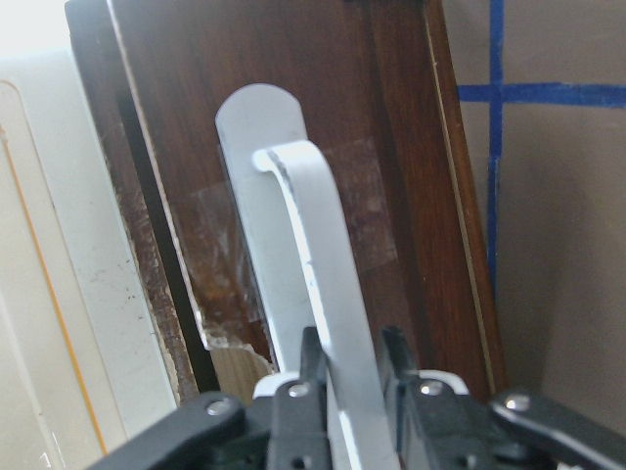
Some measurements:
(1) how far apart the handle at column 323, row 255 and point column 30, row 126
Solution: 6.6 inches
(2) how far apart point column 325, row 285 and point column 482, row 216
Solution: 7.7 inches
(3) how far apart point column 293, row 276 and point column 229, row 64
Solution: 2.8 inches
(4) how far apart point column 33, row 89 and point column 497, row 95
Solution: 9.2 inches
(5) For this image, is the camera closer to the handle at column 323, row 255 or not, when compared with point column 293, row 276?
Solution: yes
